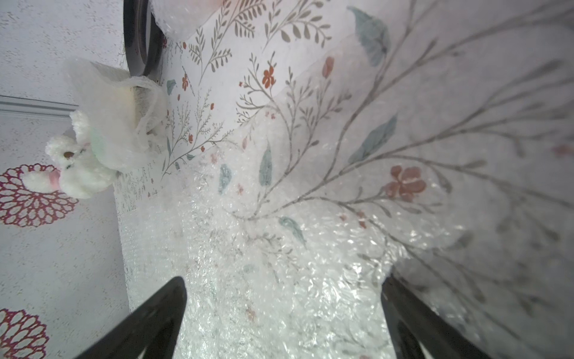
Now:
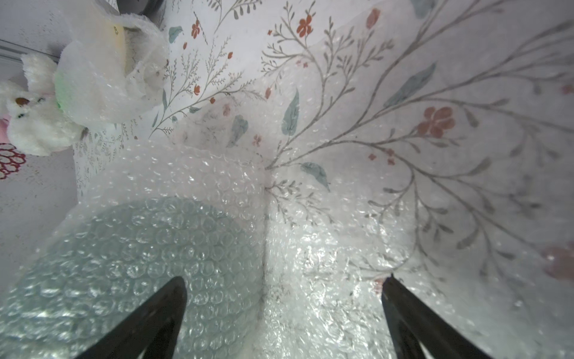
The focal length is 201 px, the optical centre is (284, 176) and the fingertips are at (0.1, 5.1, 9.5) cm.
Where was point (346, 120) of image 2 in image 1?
[314, 175]
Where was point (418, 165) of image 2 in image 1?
[391, 232]
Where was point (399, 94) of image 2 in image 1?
[362, 149]
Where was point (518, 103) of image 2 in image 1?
[496, 165]
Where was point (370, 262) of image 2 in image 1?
[353, 335]
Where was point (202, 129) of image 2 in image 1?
[197, 175]
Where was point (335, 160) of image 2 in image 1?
[308, 217]
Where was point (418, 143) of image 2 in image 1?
[388, 206]
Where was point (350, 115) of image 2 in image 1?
[318, 170]
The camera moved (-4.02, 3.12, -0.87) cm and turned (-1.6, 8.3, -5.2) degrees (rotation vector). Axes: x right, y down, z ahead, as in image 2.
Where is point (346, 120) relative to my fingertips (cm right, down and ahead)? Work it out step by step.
In image 1: (314, 175)
Lens distortion: small
With the camera's turn undone = (314, 175) rotated by (1.6, -8.3, 5.2) degrees = (285, 171)
Parallax in x = 285 − 346 = -61 px
Pixels from centre = 285 − 284 = 1 px
Depth = (focal length × move right − pixels from centre × move ahead) / parallax = (201 × (-4.02) − 1 × (-0.87)) / (-61) = (-808.02 − (-0.87)) / (-61) = -807.15 / (-61) = 13.2 cm
Right of the camera ≈ 4.1 cm
Down from the camera ≈ -3.4 cm
Offset = (right, down, depth) − fingertips = (4.1, -3.4, 13.2) − (0.1, 5.1, 9.5) = (4.0, -8.5, 3.7) cm
Is that point where the fingertips would close? no
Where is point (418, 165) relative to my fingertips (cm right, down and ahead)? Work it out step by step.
In image 1: (391, 232)
Lens distortion: small
With the camera's turn undone = (391, 232) rotated by (1.6, -8.3, 5.2) degrees = (351, 230)
Parallax in x = 351 − 418 = -67 px
Pixels from centre = 351 − 284 = 67 px
Depth = (focal length × move right − pixels from centre × move ahead) / parallax = (201 × (-4.02) − 67 × (-0.87)) / (-67) = (-808.02 − (-58.29)) / (-67) = -749.73 / (-67) = 11.2 cm
Right of the camera = (x − centre x) × depth / focal length = (418 − 284) × 11.2 / 201 = 7.5 cm
Down from the camera = (y − centre y) × depth / focal length = (165 − 176) × 11.2 / 201 = -0.6 cm
Offset = (right, down, depth) − fingertips = (7.5, -0.6, 11.2) − (0.1, 5.1, 9.5) = (7.4, -5.7, 1.7) cm
Is that point where the fingertips would close? no
